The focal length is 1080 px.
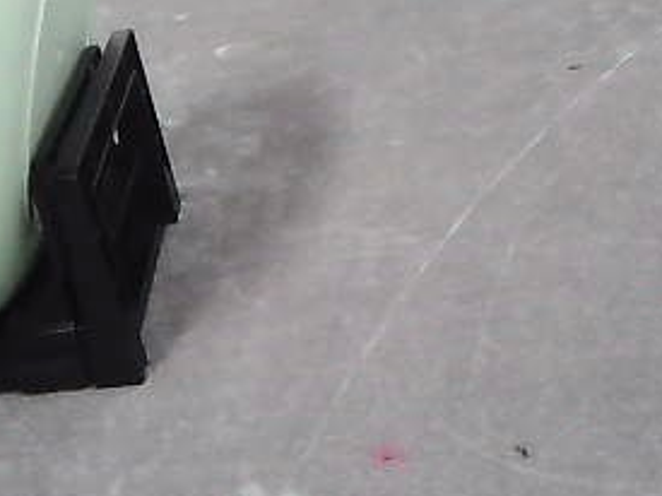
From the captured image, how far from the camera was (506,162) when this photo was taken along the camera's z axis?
444mm

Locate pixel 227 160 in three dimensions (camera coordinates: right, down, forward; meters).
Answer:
(-0.047, -0.039, 0.488)

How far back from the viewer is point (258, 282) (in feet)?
1.30

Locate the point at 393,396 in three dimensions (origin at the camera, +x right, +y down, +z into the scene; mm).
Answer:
(19, 45, 330)

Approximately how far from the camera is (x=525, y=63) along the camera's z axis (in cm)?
52.1

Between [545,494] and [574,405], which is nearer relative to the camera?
[545,494]

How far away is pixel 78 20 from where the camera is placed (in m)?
0.36

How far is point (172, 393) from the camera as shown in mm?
348

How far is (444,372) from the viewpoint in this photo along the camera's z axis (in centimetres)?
33.6

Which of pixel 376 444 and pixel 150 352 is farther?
pixel 150 352

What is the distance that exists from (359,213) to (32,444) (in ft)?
0.52

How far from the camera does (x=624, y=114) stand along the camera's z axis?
46.2 cm

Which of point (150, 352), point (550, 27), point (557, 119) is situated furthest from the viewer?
point (550, 27)

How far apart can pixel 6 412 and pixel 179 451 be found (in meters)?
0.07

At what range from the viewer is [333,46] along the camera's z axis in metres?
0.58

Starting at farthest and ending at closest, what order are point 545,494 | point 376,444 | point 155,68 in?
point 155,68 > point 376,444 > point 545,494

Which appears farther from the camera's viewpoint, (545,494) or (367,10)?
(367,10)

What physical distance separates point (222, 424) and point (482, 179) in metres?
0.16

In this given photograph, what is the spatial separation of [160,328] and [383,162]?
13.2 cm

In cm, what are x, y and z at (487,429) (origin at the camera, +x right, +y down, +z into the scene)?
(4.5, 5.2, 31.1)

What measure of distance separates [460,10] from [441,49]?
0.05 meters

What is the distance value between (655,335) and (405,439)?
85 millimetres

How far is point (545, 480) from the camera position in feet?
0.95
